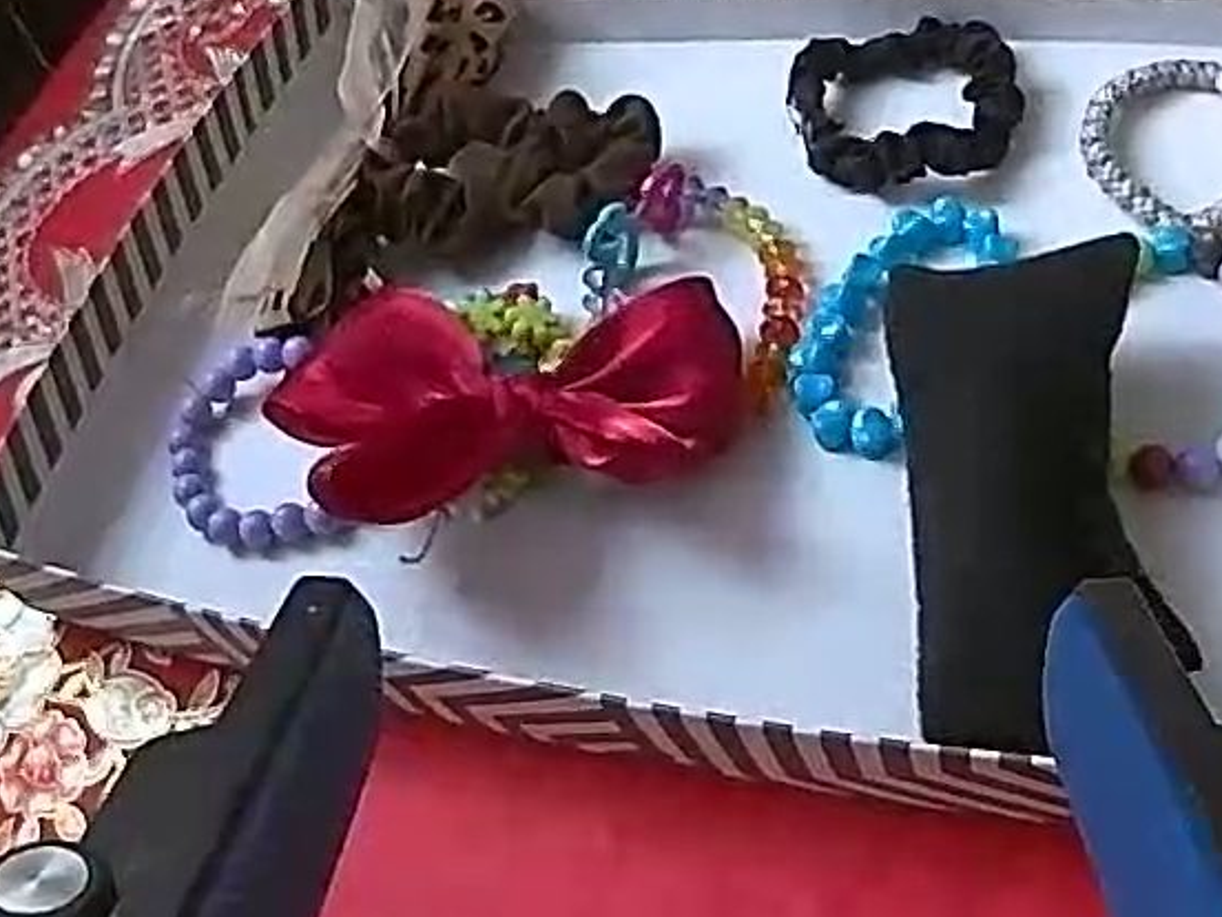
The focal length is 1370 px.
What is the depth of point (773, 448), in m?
0.31
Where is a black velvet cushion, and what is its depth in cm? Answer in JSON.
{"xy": [992, 355], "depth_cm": 27.0}
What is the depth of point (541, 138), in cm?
36.4
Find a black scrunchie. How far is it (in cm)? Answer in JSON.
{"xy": [944, 45], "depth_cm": 37.3}
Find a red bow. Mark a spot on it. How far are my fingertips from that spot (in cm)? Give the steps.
Where the fingertips would meet: pixel (702, 640), depth ≈ 12.9 cm
Red bow: pixel (404, 395), depth ≈ 30.9 cm
Forward = object depth - fingertip depth = 30.9 - 12.9 = 18.0 cm
Right of the fingertips ≈ -6.7 cm
Down from the fingertips ≈ -0.6 cm
Straight-line distance = sqrt(forward^2 + right^2 + down^2) = sqrt(18.0^2 + (-6.7)^2 + (-0.6)^2) = 19.2 cm
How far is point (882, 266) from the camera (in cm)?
32.7
